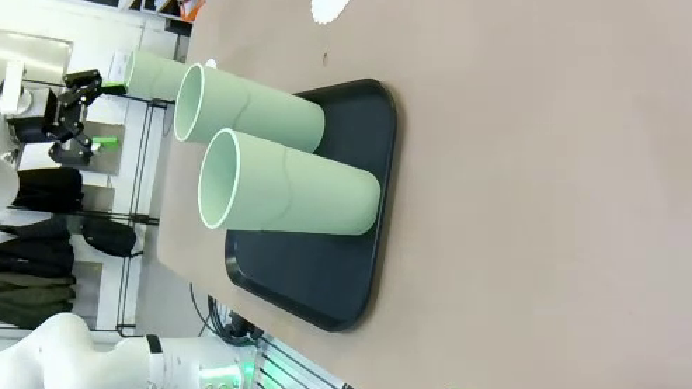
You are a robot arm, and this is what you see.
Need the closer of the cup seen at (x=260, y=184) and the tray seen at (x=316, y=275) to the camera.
The cup
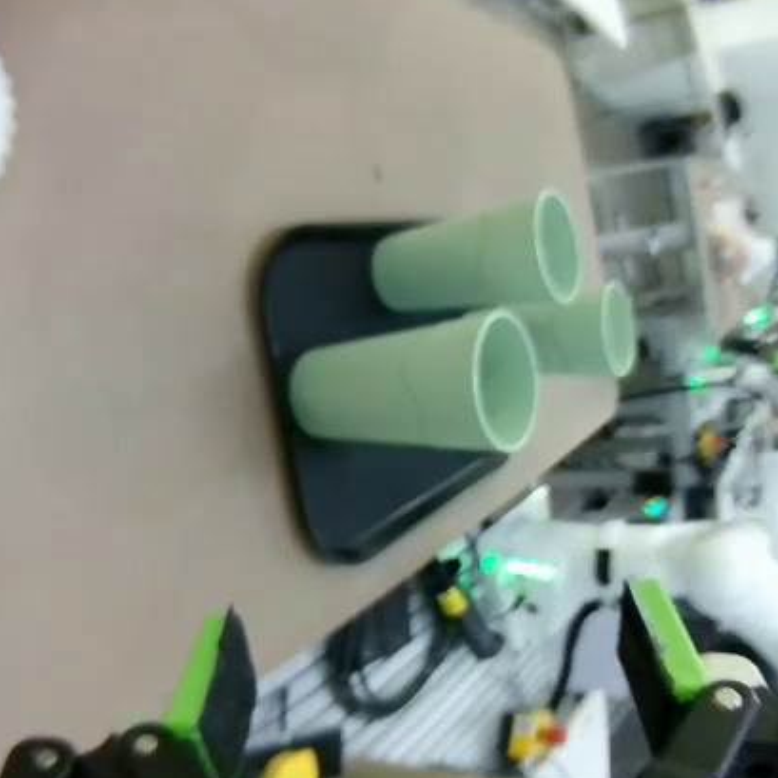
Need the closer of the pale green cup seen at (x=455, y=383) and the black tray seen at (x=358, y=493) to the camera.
The pale green cup
